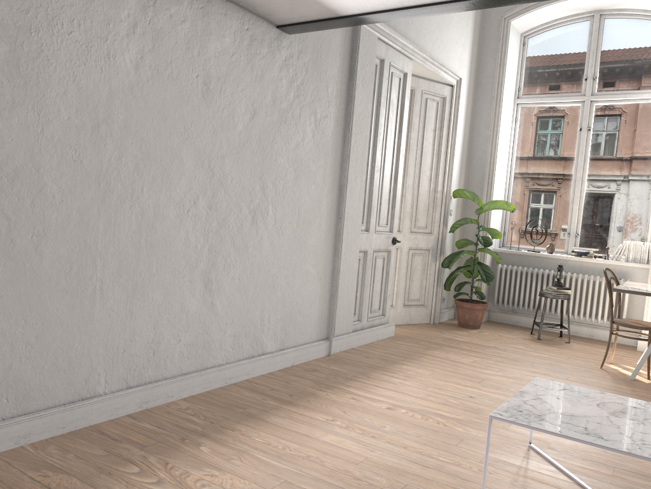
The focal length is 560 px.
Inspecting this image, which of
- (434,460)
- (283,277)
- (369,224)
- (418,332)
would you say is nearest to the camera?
(434,460)

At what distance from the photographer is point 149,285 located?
10.6ft

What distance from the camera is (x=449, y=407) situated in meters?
3.73

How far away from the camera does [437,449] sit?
3020mm

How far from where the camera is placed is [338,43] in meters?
4.54

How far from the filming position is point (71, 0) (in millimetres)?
2661

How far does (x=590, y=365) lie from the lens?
17.3 ft

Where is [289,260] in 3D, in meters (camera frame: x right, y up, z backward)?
(-0.27, -0.09, -4.30)

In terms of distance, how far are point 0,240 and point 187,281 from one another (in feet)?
3.75

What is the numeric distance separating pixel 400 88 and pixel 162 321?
3446mm

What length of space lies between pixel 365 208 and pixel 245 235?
5.49ft

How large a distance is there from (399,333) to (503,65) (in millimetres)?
3597

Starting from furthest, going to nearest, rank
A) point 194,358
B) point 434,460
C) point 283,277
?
point 283,277, point 194,358, point 434,460

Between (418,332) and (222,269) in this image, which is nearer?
(222,269)

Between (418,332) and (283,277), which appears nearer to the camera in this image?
(283,277)

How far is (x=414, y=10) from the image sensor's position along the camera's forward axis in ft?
11.0

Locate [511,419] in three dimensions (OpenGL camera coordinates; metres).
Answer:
(0.80, -0.73, -2.43)

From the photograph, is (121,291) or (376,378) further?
(376,378)

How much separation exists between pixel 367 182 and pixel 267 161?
1479 millimetres

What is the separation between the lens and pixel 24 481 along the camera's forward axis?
2341 mm

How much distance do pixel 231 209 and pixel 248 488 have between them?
1.84m

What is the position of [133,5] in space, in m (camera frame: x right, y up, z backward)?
(-1.00, 1.27, -2.94)

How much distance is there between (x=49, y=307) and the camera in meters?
2.73
